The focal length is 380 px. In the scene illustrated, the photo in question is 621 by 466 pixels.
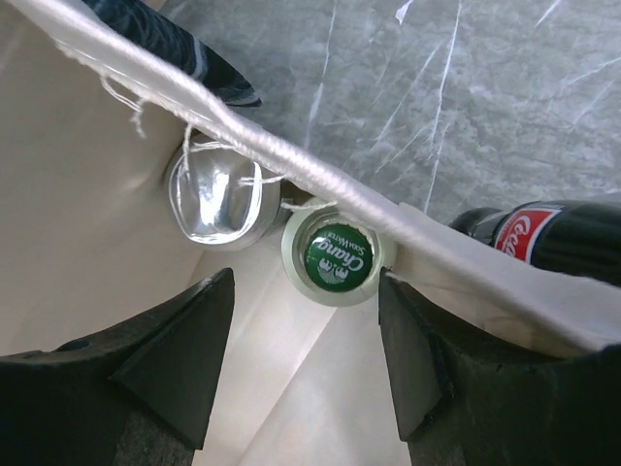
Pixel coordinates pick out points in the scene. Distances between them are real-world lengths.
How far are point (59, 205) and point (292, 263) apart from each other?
9.2 cm

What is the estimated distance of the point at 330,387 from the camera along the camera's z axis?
0.314 meters

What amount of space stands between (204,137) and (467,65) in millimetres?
239

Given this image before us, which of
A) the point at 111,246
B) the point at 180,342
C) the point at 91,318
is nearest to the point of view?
the point at 180,342

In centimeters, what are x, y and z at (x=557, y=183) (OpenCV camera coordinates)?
(19.2, -3.9, 30.4)

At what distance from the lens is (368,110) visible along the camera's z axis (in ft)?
1.024

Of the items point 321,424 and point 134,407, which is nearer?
point 134,407

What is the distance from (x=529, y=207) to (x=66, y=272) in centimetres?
22.4

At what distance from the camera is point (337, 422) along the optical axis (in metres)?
0.315

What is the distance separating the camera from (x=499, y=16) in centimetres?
30.4

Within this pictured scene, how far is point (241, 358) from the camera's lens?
31.9 centimetres

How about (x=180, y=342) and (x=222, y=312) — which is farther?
(x=222, y=312)

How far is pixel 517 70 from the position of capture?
11.96 inches

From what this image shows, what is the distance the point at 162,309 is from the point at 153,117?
88 millimetres

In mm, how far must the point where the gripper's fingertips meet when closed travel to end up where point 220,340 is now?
39

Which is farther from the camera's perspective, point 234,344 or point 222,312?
point 234,344

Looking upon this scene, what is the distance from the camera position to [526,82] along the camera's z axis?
304 millimetres

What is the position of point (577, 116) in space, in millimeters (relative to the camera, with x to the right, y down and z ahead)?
(208, -91, 302)

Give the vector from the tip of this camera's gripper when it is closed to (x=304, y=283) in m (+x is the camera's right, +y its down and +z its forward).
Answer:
(-0.001, 0.004, 0.012)

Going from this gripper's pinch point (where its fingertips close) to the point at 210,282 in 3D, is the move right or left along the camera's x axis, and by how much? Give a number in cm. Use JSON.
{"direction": "left", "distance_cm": 3.0}

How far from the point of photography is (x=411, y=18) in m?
0.308

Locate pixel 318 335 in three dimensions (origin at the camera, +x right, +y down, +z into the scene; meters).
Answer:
(0.001, 0.086, 0.315)

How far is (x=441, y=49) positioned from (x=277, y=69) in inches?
5.34

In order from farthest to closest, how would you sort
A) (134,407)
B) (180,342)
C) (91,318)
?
(91,318)
(180,342)
(134,407)

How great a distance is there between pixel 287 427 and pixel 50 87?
0.978 ft

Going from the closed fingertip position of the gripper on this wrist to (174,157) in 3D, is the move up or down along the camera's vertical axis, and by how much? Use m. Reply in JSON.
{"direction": "up", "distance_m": 0.053}

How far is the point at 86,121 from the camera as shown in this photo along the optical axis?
0.125 metres
